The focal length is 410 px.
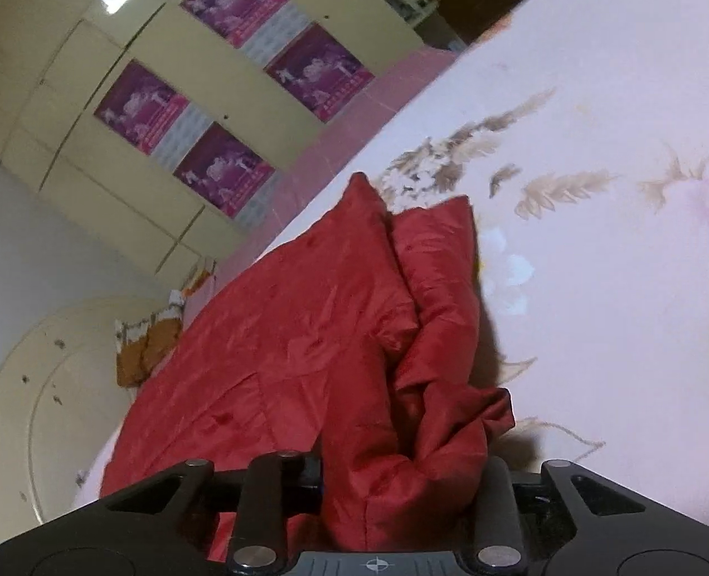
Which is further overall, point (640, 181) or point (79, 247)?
point (79, 247)

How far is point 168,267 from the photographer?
2427mm

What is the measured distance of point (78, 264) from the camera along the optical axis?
1.87 m

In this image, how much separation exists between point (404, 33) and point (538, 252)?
7.577 ft

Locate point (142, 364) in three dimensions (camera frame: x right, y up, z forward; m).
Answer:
(-0.946, -0.312, 1.660)

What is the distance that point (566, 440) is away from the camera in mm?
108

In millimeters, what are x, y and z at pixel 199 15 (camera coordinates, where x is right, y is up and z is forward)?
(-822, 1458, 1744)

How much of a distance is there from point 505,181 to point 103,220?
2.56 m

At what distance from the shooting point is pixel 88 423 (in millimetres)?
1323

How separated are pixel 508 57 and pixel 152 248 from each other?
2.45 meters

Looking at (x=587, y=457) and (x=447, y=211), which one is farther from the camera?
(x=447, y=211)

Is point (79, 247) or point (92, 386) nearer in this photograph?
point (92, 386)

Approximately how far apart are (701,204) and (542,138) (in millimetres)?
110

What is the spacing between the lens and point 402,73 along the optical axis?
1.51m

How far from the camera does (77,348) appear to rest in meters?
1.52

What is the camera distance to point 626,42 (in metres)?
0.20

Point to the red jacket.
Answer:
(294, 341)

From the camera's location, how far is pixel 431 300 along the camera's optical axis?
15.4 centimetres
